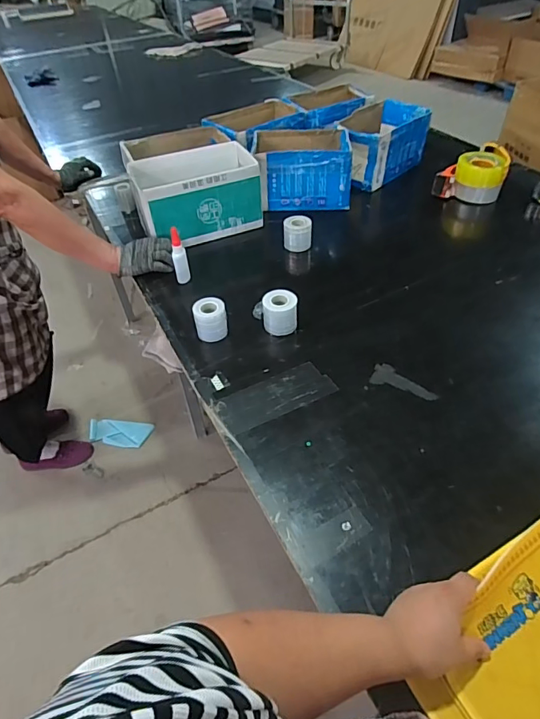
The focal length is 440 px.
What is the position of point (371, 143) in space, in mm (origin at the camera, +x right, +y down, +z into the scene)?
(281, -599, 1227)

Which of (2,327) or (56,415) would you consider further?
(56,415)

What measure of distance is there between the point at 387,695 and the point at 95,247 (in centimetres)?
95.1

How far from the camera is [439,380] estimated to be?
0.790 m

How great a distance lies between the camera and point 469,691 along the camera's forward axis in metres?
0.465

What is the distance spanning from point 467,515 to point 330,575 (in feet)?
0.681

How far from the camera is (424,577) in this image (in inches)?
21.93

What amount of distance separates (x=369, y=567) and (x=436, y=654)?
141 mm

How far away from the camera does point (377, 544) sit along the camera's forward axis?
23.26 inches

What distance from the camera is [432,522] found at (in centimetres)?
60.4

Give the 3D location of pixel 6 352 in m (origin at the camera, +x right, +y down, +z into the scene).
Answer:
(-0.693, -0.017, 1.163)

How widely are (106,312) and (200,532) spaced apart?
1.348 meters

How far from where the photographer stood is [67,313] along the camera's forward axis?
2333mm

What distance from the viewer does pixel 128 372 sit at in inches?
79.18

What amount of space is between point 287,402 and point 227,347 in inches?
8.14

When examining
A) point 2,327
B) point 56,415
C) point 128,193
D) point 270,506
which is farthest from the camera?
point 56,415

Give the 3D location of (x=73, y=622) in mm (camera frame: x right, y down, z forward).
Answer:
(-574, 768, 1294)

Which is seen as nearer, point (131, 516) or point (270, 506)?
point (270, 506)

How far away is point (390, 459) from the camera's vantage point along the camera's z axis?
2.224 ft

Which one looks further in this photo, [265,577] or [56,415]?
[56,415]

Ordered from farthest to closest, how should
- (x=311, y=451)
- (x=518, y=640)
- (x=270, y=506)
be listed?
(x=311, y=451), (x=270, y=506), (x=518, y=640)

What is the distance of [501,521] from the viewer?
60.1 cm

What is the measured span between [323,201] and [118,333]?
1.357 metres
